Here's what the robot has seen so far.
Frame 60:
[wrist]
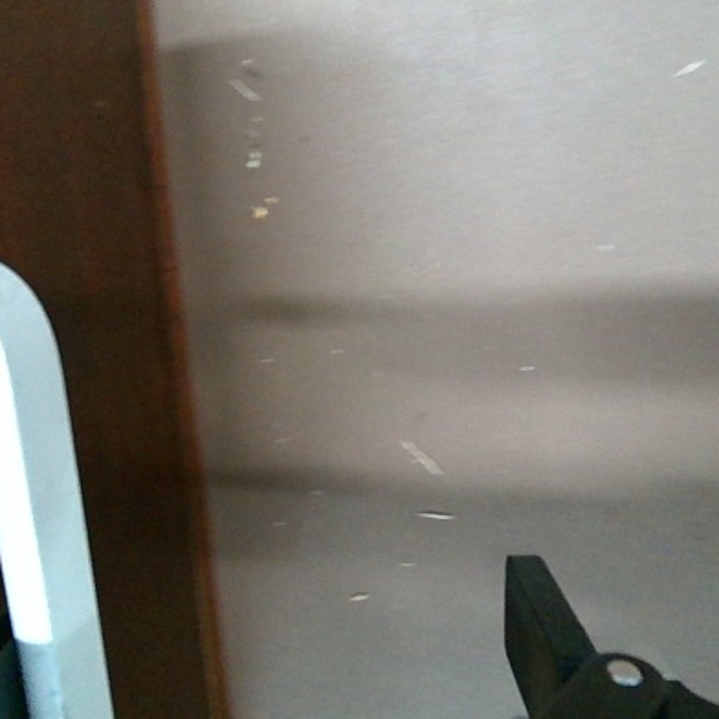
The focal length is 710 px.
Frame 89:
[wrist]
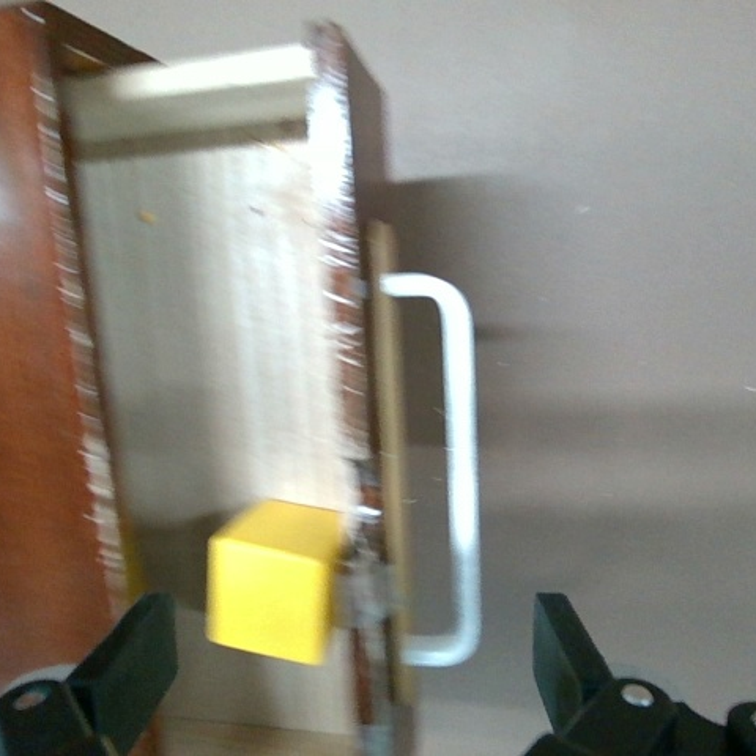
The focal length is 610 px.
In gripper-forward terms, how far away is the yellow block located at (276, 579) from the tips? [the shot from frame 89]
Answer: 3.1 inches.
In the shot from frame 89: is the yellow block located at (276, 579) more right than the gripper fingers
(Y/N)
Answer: N.
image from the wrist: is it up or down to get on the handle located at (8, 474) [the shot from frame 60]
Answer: Up.
